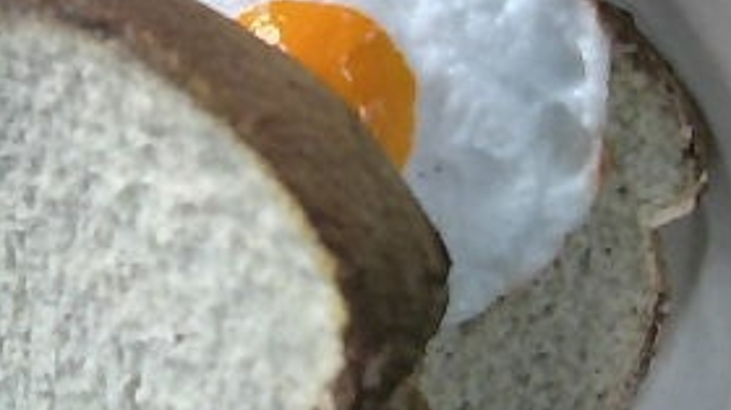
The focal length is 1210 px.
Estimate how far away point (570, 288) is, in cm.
20.1
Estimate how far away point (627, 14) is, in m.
0.193
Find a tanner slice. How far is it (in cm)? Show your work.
Pixel: (573, 374)
Opposite edges: (496, 303), (643, 376)
Size in pixels = √((643 − 496)² + (376 − 303)²) = 164 px
Physical size ≈ 2.6 cm
Depth = focal length × physical size / size in pixels = 1210 × 2.6 / 164 = 19.2 cm
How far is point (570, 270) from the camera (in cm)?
20.0
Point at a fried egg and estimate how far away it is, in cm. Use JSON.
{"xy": [390, 48], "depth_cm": 18.9}
